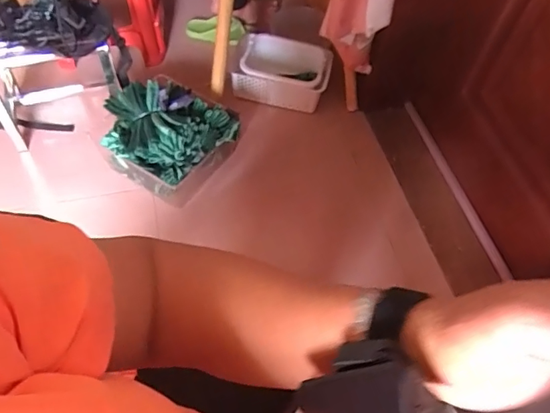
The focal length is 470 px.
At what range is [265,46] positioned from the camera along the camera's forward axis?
152.7cm

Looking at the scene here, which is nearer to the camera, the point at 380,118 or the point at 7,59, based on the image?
the point at 7,59

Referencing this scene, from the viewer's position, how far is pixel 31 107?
139.9 centimetres

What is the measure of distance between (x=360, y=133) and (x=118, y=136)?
2.518 ft

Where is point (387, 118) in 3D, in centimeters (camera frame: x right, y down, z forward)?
(37.2, -28.9, 154.2)

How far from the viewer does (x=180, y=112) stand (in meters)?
1.24

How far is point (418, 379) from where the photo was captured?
0.685 feet

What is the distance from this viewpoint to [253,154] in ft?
5.01

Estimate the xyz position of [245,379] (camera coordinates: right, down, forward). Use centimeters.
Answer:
(-2.0, 11.6, 31.9)

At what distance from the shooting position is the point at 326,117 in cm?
156.5

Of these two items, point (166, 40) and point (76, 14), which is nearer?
point (76, 14)

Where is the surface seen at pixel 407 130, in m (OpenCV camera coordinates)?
(0.437, -0.251, 1.538)

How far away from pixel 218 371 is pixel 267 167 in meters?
1.24

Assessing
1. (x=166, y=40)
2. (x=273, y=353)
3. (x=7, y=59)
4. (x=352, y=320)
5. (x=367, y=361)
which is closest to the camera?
(x=367, y=361)

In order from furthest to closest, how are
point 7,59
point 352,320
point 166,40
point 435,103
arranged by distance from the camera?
1. point 166,40
2. point 435,103
3. point 7,59
4. point 352,320

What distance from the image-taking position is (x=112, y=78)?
4.376ft

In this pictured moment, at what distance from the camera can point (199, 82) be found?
1546 millimetres

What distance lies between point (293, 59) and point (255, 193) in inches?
18.27

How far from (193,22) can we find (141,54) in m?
0.26

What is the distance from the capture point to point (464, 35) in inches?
51.69

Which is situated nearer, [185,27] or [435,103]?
[435,103]

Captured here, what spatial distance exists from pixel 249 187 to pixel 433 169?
0.61 meters

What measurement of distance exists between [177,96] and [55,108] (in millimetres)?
414
